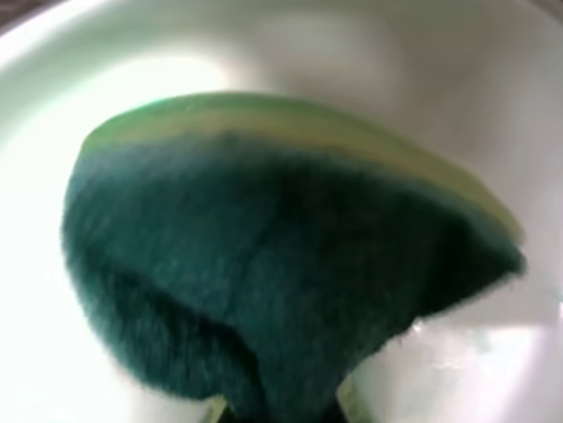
Q1. If I'm looking through this camera, how far away is the surface at <347, 0>? In cm, please. Reply in plain English.
A1. Maybe 9.1 cm.

Q2. What's the depth to the surface at <307, 56>? In cm, please. Reply in plain English.
A2. The surface at <307, 56> sits about 9.2 cm away.

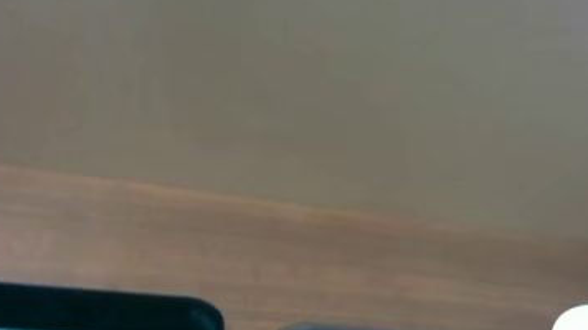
Q3. If I'm looking through this camera, how far away is the surface at <7, 101>? In cm, please. Reply in plain English.
A3. Maybe 56.8 cm.

Q4. What's the depth to the surface at <425, 268>? In cm, please. Reply in plain English.
A4. The surface at <425, 268> sits about 56.1 cm away.

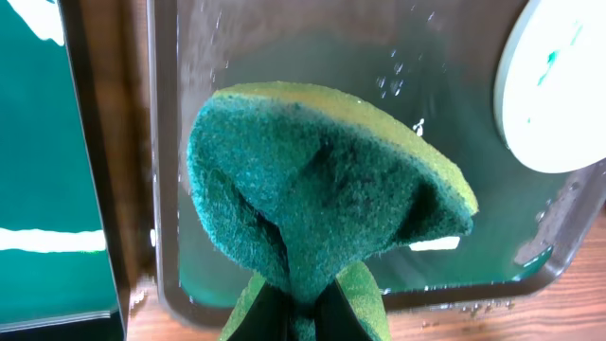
Q5. If I'm looking through this camera, how far away is the surface at <113, 39>? In cm, please. Reply in plain English.
A5. Maybe 16.7 cm.

Q6. What's the depth to the surface at <47, 67>? In cm, please. Reply in plain English.
A6. The surface at <47, 67> sits about 16.3 cm away.

